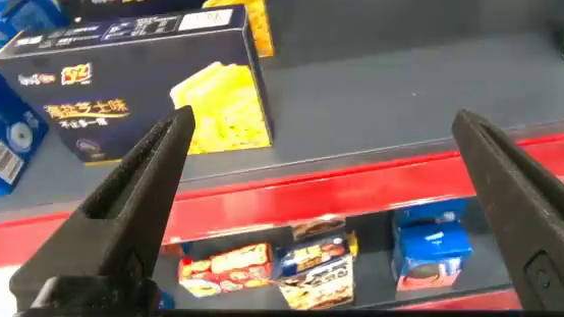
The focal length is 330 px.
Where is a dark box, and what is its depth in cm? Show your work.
Location: (106, 73)
Opposite edges: (29, 102), (260, 75)
Span in the image = √((260 − 29)² + (102 − 75)²) = 233 px
Real span ≈ 15.9 cm
Distance from the camera = focal length × real span / span in the image = 330 × 15.9 / 233 = 22.5 cm
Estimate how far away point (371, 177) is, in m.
0.25
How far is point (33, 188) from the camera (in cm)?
26.3
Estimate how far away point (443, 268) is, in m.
0.50
